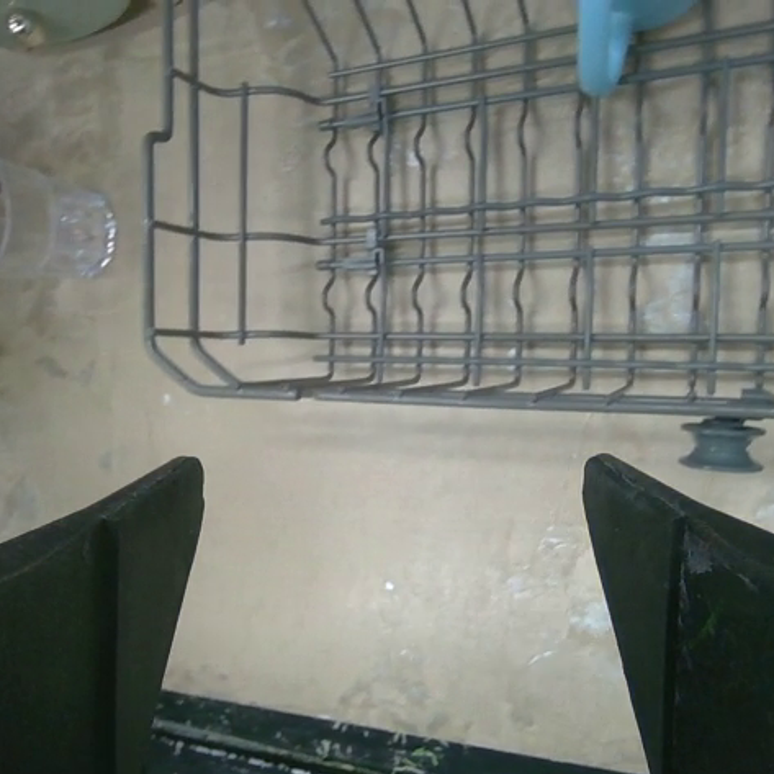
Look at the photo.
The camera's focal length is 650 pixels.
Operator: How far are you from the light blue mug seen at <599, 41>? Measure from the fingertips. Tell me briefly.
Robot: I'd put it at 22.2 centimetres.
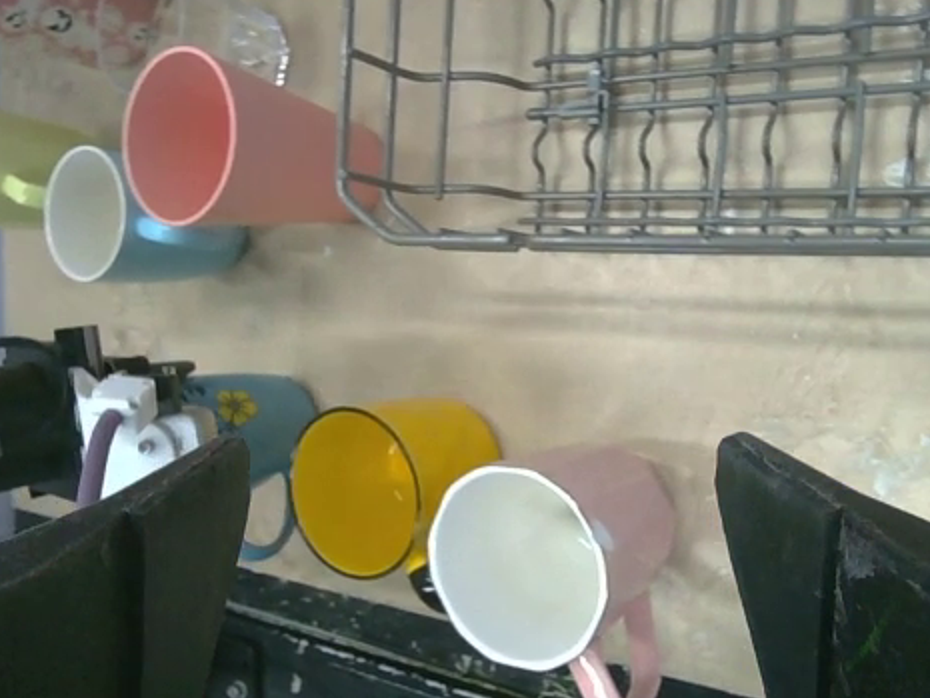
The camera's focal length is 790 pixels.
Operator: How far are you from the salmon-pink cup seen at <255, 149>? Measure from the fingertips. Tell me briefly.
Robot: I'd put it at 28.1 centimetres.
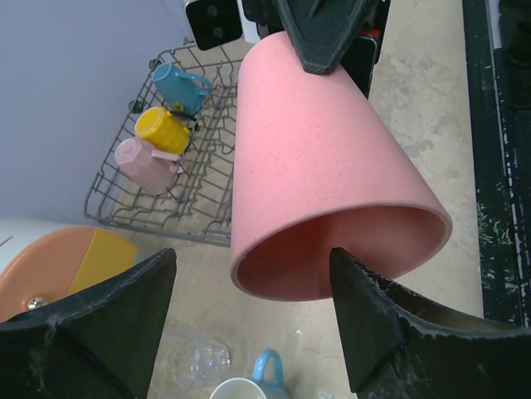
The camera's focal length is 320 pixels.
Operator: How far are you from the plain salmon-pink tumbler seen at <325, 179>? Measure from the fingertips. Tell me briefly.
Robot: I'd put it at 6.0 centimetres.
